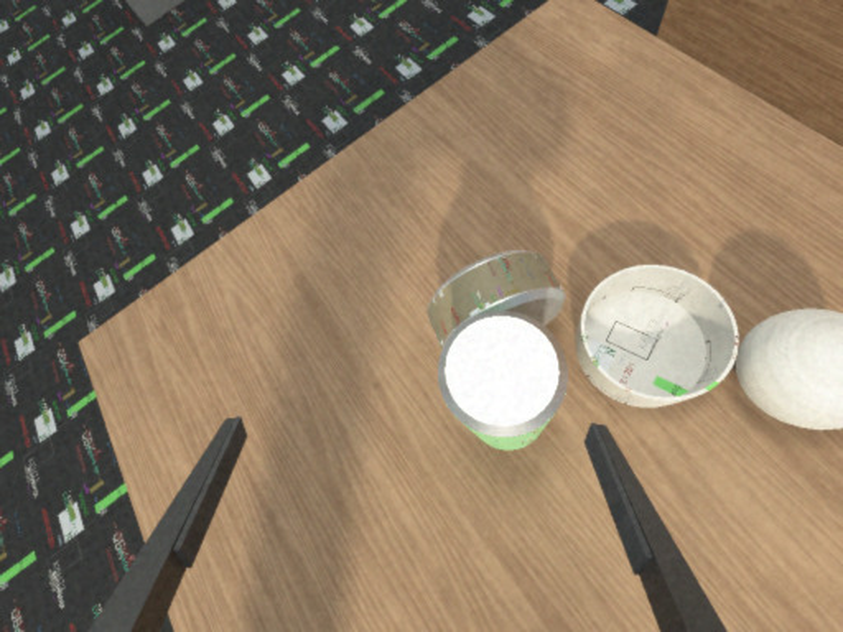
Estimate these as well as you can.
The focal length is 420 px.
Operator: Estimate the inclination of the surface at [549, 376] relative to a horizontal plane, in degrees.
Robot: Around 1°
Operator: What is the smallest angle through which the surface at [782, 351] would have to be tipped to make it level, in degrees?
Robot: Around 48°
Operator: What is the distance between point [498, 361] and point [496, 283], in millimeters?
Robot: Around 75 mm
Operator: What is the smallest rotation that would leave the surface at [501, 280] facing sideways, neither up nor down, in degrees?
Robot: Around 83°
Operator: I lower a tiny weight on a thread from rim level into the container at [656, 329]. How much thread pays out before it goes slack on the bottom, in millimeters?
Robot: Around 36 mm
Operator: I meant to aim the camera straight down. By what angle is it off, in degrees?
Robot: Around 23°
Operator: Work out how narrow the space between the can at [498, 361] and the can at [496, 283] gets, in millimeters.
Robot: Around 14 mm
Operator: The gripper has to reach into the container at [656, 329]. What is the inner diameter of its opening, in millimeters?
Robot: Around 82 mm
